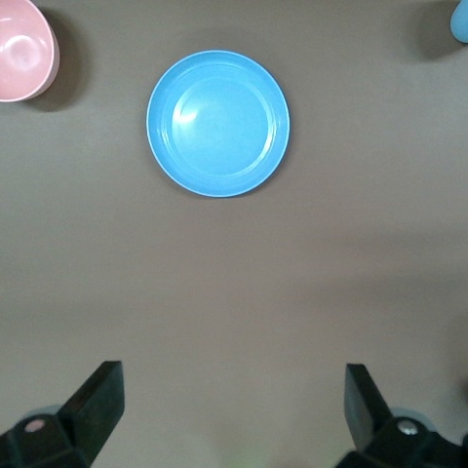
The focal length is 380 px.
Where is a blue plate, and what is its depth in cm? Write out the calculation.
Location: (217, 122)
Edge pixels: (217, 51), (217, 196)
Size in pixels = 196 - 51 = 145 px
Actual size ~ 19.9 cm
Distance from the camera = focal length * actual size / size in pixels = 380 * 19.9 / 145 = 52.2 cm
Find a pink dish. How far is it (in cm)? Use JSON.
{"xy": [3, 48], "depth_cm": 51.1}
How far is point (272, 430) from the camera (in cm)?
64.7
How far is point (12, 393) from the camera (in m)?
0.620
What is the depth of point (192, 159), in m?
0.547
